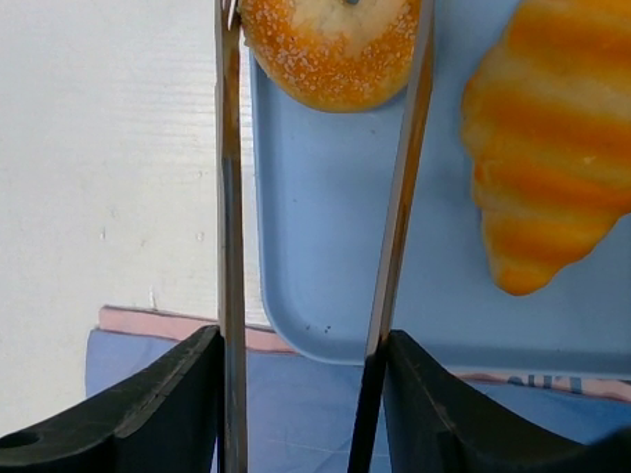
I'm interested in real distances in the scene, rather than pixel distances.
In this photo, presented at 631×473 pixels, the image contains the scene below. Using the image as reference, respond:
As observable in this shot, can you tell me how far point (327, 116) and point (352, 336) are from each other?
0.101 meters

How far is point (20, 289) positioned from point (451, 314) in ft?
0.729

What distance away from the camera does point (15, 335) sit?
0.292 meters

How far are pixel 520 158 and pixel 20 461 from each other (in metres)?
0.175

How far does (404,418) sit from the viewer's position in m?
0.101

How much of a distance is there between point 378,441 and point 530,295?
10.3 cm

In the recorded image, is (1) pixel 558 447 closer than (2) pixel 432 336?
Yes

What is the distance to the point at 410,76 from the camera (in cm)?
19.0

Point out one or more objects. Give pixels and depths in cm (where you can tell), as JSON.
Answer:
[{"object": "blue rectangular tray", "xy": [345, 242], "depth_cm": 24.6}, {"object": "sugared ring doughnut", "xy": [305, 47]}]

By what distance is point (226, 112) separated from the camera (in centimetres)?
23.7

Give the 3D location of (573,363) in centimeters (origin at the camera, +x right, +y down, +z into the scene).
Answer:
(11.6, 5.7, 23.7)

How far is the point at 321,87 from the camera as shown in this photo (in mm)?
194

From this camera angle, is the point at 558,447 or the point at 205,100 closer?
the point at 558,447

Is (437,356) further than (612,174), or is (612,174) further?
(437,356)

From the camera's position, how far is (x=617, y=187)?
0.594 feet

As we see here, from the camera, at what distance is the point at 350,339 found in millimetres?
255

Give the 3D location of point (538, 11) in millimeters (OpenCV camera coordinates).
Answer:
(74, -75, 183)

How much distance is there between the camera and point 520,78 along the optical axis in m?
0.184
